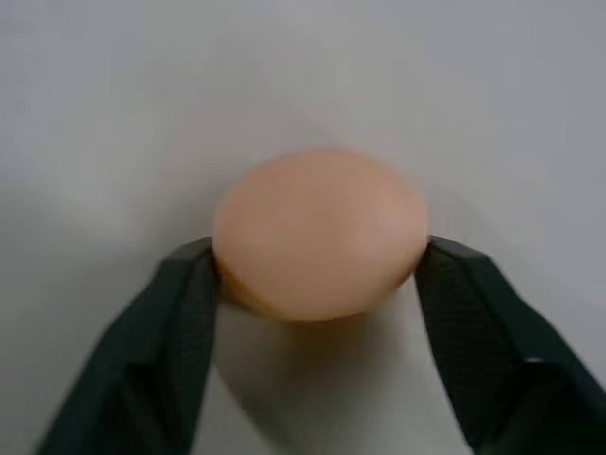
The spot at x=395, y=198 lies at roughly 3.5 inches from the camera.
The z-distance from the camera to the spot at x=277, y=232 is 3.2 inches.
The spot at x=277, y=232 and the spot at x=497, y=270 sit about 1.8 inches from each other.
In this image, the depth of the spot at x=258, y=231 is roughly 3.2 inches.
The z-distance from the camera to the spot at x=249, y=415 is 3.4 inches.
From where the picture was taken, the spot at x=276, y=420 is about 3.4 inches away.
